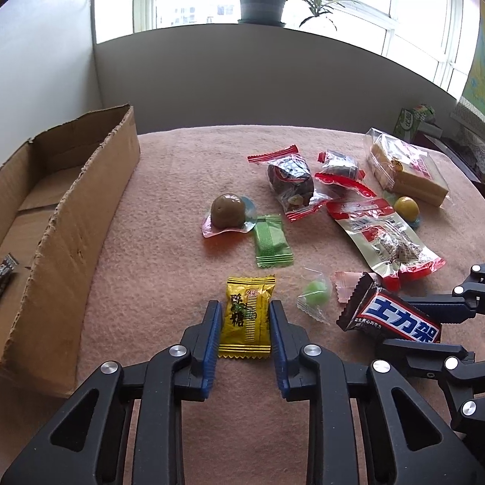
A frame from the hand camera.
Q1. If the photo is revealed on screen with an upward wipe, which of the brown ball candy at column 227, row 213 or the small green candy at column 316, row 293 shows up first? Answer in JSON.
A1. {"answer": "the small green candy"}

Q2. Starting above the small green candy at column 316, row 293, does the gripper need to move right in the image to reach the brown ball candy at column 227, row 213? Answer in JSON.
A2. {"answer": "no"}

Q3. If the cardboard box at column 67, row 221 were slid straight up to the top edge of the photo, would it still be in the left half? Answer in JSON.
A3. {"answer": "yes"}

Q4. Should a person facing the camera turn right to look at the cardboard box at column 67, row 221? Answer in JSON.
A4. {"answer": "yes"}

